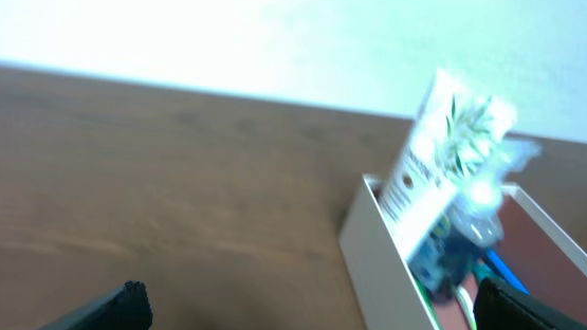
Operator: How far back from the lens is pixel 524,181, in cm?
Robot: 56.6 cm
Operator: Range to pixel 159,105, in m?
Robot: 0.532 m
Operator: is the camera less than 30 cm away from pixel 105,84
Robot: No
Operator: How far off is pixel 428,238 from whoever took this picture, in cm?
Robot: 31.3 cm
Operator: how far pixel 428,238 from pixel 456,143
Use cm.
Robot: 11.1 cm
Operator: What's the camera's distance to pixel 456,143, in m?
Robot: 0.241 m
